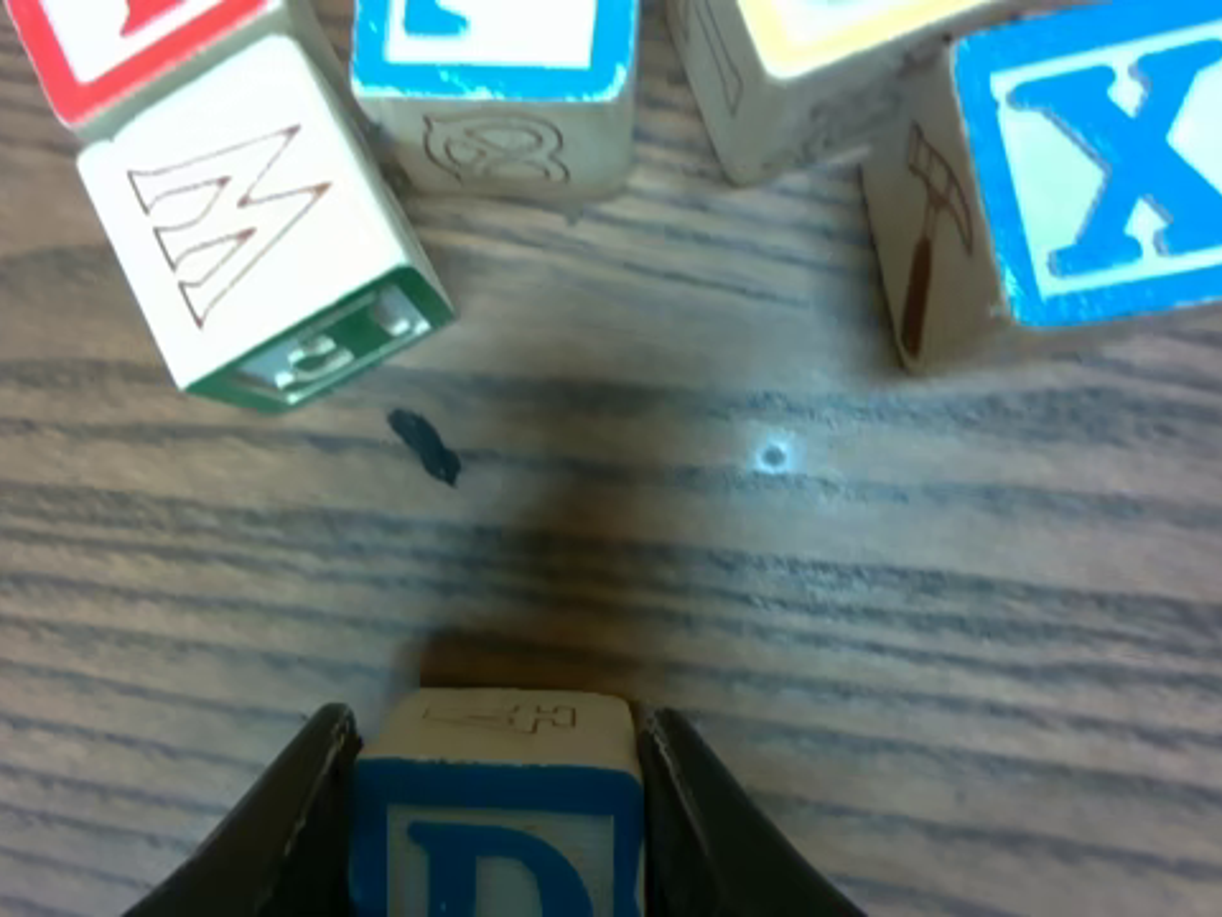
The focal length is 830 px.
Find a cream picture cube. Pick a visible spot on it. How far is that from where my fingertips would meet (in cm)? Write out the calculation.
Where the fingertips would meet: at (492, 758), depth ≈ 9.5 cm
Cream picture cube: at (492, 77), depth ≈ 8.5 cm
Forward = object depth - fingertip depth = 8.5 - 9.5 = -1.0 cm
Right of the fingertips ≈ 0.0 cm
Down from the fingertips ≈ -7.4 cm
Distance = √(forward² + right² + down²) = √((-1.0)² + 0.0² + (-7.4)²) = 7.5 cm
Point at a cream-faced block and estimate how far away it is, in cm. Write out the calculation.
Position in the image: (273, 258)
Opposite edges: (177, 92), (336, 383)
Size in the image = √((336 - 177)² + (383 - 92)²) = 332 px
Physical size ≈ 3.8 cm
Distance from the camera = focal length · physical size / size in the image = 830 · 3.8 / 332 = 9.5 cm
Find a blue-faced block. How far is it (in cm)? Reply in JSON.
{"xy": [1093, 169], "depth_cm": 7.5}
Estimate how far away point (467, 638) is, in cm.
11.3
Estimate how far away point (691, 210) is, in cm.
11.1
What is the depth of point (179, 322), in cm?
8.8
